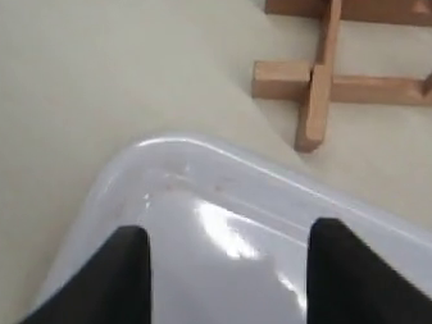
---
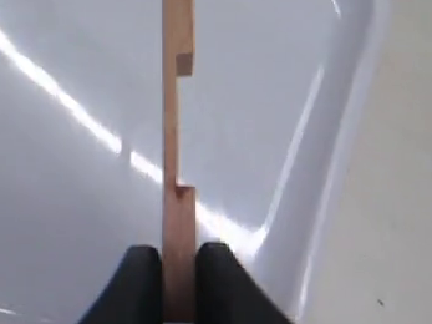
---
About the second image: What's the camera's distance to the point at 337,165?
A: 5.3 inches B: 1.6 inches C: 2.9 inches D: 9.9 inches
D: 9.9 inches
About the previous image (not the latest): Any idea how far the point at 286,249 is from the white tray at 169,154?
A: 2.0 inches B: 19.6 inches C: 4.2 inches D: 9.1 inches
A: 2.0 inches
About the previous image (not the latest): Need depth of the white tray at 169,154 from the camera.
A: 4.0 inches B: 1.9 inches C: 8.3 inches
C: 8.3 inches
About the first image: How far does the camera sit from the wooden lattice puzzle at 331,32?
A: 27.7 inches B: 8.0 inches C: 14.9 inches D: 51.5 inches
B: 8.0 inches
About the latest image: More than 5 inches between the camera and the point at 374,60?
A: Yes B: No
A: Yes
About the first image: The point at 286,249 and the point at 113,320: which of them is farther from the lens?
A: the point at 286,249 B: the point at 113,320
A: the point at 286,249
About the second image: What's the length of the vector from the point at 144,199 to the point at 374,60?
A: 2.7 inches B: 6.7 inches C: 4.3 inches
C: 4.3 inches
